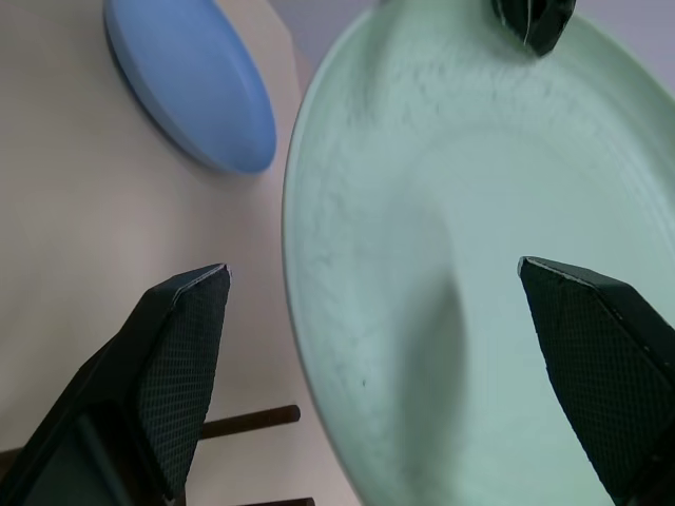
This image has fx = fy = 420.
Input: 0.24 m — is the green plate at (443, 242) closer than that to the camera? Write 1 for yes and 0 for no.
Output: 1
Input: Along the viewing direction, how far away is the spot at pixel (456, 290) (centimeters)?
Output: 12.6
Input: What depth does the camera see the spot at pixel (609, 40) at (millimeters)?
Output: 167
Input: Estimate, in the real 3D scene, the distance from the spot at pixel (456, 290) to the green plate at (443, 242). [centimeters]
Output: 1.6
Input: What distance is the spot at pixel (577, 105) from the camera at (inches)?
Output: 6.6
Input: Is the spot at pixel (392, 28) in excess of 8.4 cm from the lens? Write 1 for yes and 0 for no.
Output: 1
